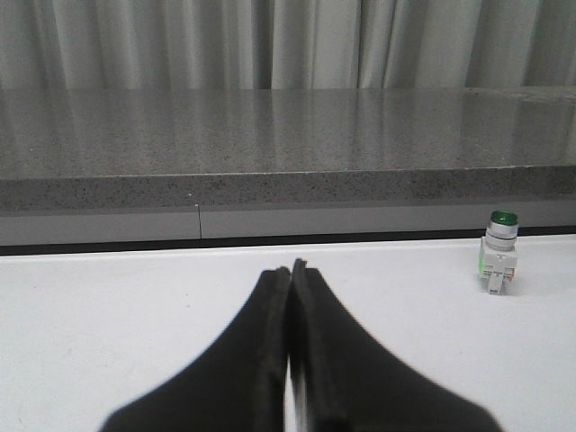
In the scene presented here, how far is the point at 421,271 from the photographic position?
49.3cm

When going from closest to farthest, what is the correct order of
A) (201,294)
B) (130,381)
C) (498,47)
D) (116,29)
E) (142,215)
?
(130,381)
(201,294)
(142,215)
(116,29)
(498,47)

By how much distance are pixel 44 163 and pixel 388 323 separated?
1.438 ft

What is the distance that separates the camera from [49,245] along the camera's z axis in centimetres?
53.0

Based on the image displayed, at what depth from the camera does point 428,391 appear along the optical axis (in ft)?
0.21

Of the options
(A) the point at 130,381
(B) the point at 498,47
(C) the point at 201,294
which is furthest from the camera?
(B) the point at 498,47

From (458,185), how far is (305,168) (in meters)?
0.18

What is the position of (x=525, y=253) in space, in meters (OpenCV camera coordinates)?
(0.282, 0.068, 0.531)

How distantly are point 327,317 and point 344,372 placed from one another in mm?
22

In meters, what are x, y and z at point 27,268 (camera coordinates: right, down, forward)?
(-0.291, 0.081, 0.496)

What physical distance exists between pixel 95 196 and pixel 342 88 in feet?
2.50

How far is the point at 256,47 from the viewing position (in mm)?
1078

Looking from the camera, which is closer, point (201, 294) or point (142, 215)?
point (201, 294)

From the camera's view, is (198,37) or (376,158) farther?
(198,37)

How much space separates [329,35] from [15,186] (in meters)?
0.80

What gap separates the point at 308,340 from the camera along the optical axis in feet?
0.28

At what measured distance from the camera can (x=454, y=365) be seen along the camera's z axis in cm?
36.1

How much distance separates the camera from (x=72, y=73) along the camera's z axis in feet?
3.50

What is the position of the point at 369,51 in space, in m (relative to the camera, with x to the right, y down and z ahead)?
(0.199, -0.356, 1.094)

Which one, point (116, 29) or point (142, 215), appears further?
point (116, 29)

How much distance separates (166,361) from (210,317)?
0.204ft

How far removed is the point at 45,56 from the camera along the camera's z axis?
1076mm

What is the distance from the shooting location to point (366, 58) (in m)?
1.10
